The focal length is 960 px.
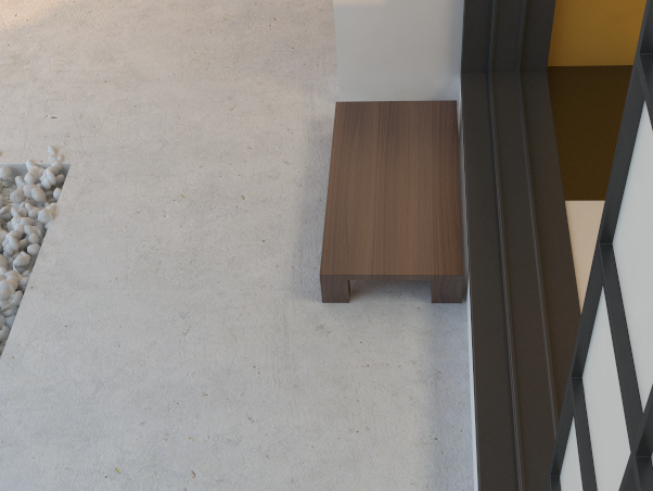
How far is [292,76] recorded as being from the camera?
3131 millimetres

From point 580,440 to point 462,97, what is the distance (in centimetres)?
165

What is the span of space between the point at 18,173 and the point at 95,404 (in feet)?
3.24

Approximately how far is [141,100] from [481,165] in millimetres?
1153

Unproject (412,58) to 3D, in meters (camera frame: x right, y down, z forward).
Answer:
(0.25, -0.54, 2.87)

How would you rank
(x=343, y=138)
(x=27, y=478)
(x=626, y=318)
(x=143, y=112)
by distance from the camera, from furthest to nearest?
1. (x=143, y=112)
2. (x=343, y=138)
3. (x=27, y=478)
4. (x=626, y=318)

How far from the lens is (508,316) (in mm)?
2138

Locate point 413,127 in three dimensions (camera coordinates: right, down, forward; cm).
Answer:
(25, -33, 274)

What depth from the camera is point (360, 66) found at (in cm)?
290

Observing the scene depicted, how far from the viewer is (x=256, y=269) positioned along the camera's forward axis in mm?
2514

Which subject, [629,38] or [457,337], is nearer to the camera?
[457,337]

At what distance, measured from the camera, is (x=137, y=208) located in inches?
107

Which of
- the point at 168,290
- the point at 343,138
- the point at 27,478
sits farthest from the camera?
the point at 343,138

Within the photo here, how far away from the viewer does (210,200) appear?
272 cm

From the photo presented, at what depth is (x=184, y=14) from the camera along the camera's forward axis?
344 centimetres

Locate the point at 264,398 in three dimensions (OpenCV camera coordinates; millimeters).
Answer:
(-145, 354, 2207)

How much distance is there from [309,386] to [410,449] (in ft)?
0.96

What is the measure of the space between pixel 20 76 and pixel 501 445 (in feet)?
6.95

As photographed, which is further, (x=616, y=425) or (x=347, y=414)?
(x=347, y=414)

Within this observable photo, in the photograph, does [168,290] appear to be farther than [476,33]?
No

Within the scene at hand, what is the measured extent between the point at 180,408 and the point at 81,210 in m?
0.79

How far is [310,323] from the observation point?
2.37m

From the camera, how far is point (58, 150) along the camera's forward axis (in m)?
2.93
